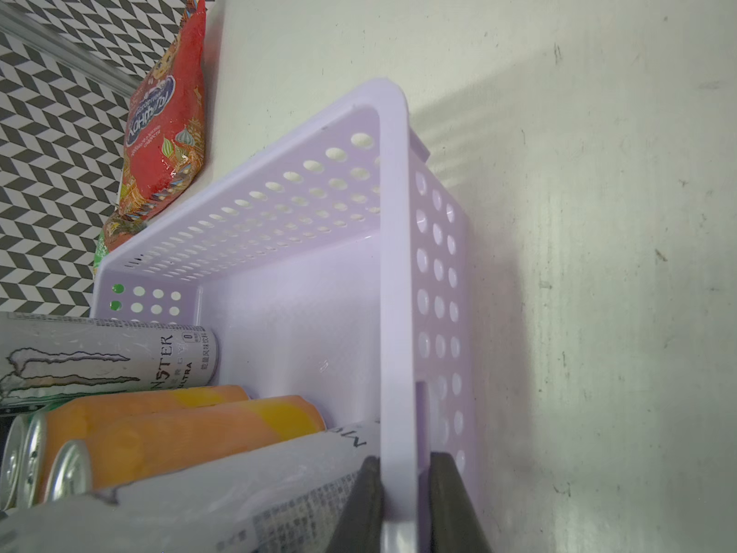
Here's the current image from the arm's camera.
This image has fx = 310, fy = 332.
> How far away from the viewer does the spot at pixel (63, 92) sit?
Estimated at 24.4 inches.
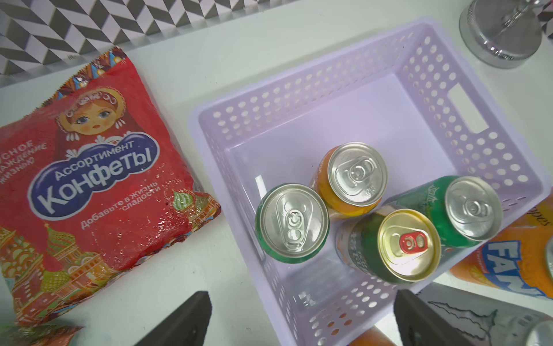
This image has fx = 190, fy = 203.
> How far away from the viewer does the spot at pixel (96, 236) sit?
Estimated at 7.8 inches.
